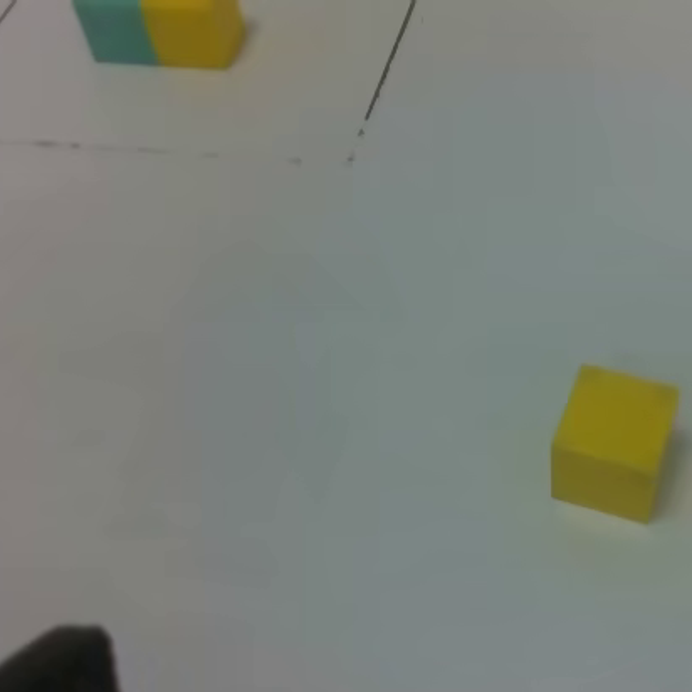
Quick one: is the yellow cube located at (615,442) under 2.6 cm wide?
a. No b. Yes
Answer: a.
